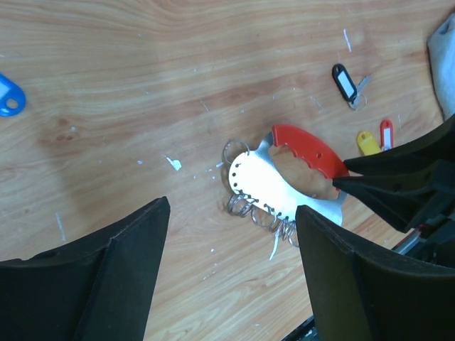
Q1. can u tell if the grey cloth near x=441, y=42 is left or right of gripper
Reply in plain English.
A1. Looks like right.

Q2. gripper has to go right for the yellow key?
A2. Yes

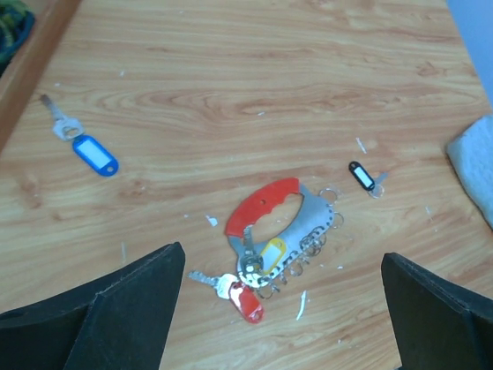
Q3. can u tell if the wooden tray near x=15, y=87 is left or right of gripper
Reply in plain English.
A3. Looks like left.

Q4. gripper has to go right for the blue-tagged key near x=68, y=128?
A4. No

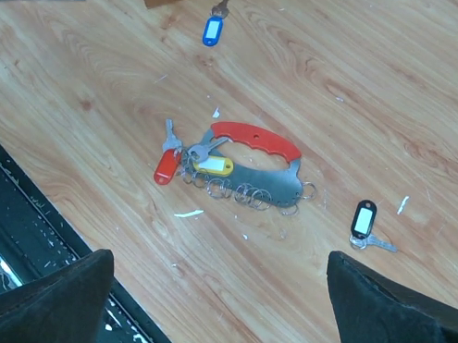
Q5. can u tell if the blue-tagged key is left or right of gripper
Reply in plain English.
A5. Looks like left.

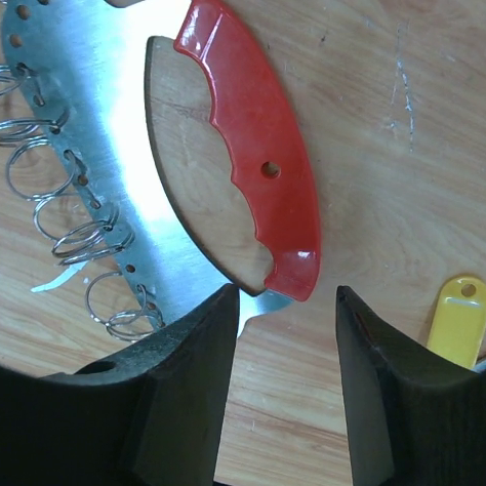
Q6. can u tell if the yellow key is left or right of gripper
Reply in plain English.
A6. Looks like right.

